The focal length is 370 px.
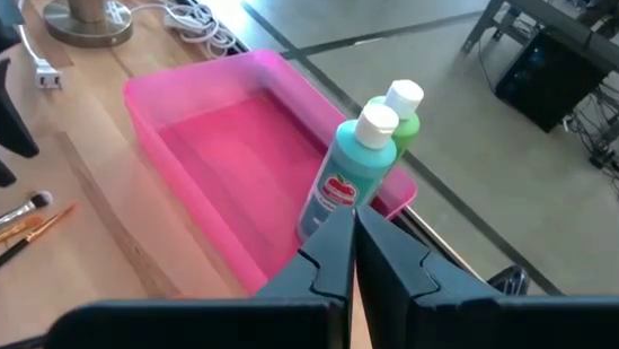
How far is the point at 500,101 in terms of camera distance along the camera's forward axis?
2432 millimetres

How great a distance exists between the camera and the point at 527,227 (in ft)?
5.66

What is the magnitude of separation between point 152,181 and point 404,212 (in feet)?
0.87

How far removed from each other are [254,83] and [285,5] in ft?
7.42

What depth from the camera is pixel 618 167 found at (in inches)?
88.57

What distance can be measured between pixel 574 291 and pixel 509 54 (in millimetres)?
2111

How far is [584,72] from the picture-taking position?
2032 mm

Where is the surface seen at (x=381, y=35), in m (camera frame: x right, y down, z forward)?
(0.517, -0.993, 2.569)

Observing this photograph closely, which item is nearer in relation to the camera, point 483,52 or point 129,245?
point 129,245

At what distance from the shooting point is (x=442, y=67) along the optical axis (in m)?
2.52

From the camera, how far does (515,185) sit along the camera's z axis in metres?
1.91

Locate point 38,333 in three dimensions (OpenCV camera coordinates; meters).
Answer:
(-0.190, 0.112, 0.268)

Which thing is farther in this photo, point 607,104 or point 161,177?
point 607,104

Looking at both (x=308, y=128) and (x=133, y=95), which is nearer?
(x=133, y=95)

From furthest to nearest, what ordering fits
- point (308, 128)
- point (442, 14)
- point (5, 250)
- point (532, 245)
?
point (442, 14) → point (532, 245) → point (308, 128) → point (5, 250)

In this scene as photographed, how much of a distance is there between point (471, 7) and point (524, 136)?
72.09 inches

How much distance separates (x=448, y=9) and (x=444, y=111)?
5.244 feet

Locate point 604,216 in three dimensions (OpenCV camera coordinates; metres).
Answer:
(1.626, 0.231, 1.936)

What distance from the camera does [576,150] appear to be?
7.499 feet

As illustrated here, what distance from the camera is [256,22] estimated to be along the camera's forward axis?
2235 millimetres

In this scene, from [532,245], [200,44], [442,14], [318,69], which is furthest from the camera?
[442,14]

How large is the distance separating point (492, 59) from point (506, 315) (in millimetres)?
3249

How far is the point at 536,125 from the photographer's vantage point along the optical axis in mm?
2349
